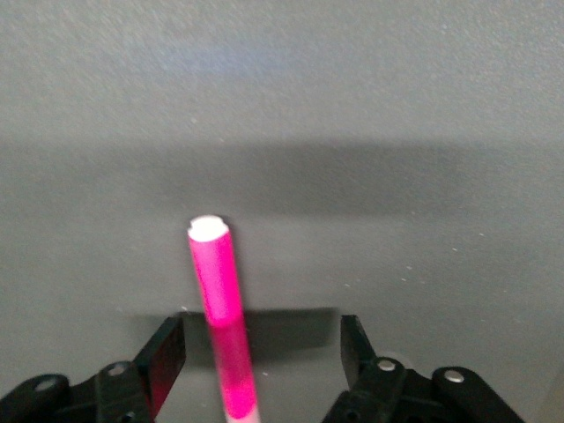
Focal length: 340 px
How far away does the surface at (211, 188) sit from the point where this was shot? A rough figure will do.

approx. 13 centimeters

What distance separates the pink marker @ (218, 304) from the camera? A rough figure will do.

approx. 14 centimeters

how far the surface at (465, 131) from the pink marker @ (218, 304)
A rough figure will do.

approx. 12 centimeters

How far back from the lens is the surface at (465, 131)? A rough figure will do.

approx. 13 centimeters

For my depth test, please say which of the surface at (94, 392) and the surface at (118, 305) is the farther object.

the surface at (118, 305)

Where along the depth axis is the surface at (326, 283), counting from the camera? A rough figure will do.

approx. 15 centimeters

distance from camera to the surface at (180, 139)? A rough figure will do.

approx. 13 centimeters

